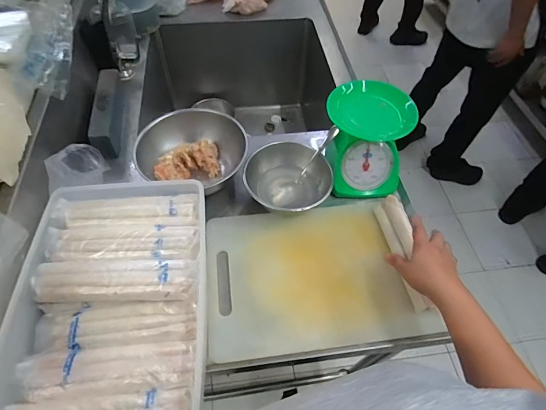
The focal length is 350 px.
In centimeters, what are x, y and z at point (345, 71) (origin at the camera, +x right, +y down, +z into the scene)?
(20.5, -37.9, 98.9)

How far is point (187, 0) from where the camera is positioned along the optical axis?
3.826ft

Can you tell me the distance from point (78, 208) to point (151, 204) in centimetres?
11.9

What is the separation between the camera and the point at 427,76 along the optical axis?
1.71m

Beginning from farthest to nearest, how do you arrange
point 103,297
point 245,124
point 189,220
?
point 245,124 → point 189,220 → point 103,297

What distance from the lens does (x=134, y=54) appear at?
895 mm

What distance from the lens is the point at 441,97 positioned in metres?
2.02

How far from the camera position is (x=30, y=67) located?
597 millimetres

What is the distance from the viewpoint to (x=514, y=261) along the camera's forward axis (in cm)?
164.0

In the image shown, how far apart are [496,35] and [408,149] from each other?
756 millimetres

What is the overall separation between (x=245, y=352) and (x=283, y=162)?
0.35m

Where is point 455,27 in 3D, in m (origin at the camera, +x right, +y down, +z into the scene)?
(0.759, -0.739, 1.449)

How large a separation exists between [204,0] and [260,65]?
11.11 inches

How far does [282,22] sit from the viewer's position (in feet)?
3.84

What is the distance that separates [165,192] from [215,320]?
0.23 meters

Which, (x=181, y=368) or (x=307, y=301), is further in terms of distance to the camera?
(x=307, y=301)

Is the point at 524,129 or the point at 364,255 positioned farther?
the point at 524,129

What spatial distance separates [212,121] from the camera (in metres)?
0.76

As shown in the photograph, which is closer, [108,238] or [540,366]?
[108,238]

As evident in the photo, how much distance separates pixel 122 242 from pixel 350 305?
39.0 cm

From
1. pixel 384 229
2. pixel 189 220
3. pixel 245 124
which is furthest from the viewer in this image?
pixel 245 124

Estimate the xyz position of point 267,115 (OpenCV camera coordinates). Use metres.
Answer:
(-0.022, -0.364, 1.412)

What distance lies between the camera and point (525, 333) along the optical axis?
4.778 feet
